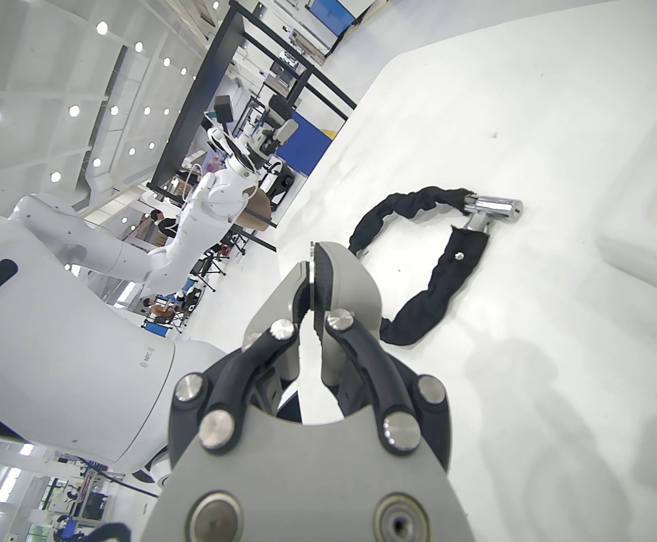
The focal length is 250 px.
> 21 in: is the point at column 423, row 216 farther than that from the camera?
nope
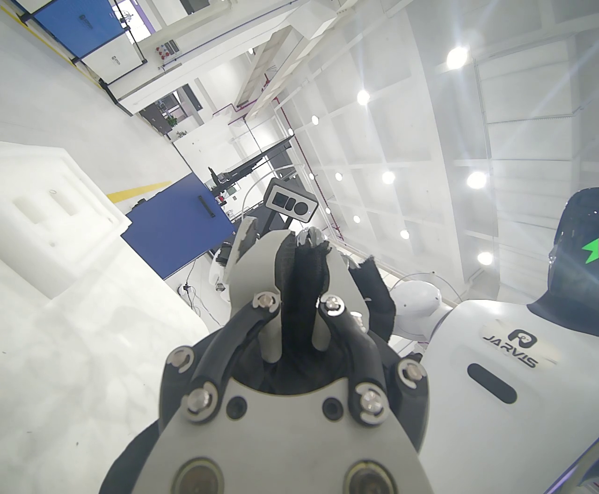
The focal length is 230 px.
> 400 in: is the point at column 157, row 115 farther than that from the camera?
nope
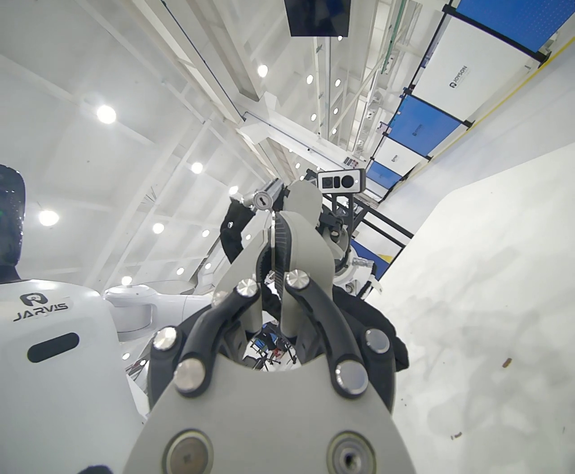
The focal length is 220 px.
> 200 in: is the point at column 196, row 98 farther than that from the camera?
nope
